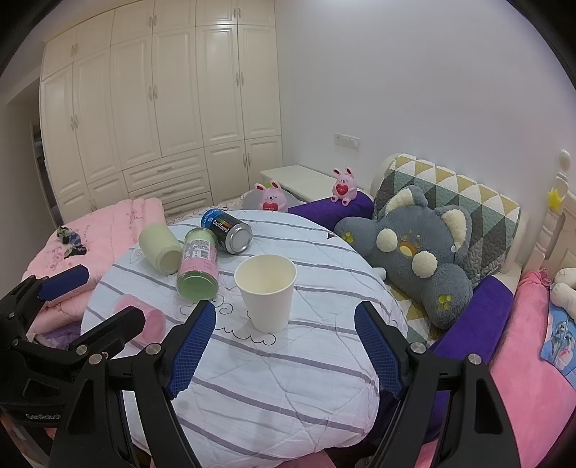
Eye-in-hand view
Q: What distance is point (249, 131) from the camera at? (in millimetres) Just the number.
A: 1903
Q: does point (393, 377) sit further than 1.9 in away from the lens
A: yes
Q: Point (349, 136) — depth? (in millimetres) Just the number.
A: 1297
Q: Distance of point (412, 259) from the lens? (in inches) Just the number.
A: 26.9
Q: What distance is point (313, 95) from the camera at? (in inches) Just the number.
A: 56.3
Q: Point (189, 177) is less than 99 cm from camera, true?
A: no
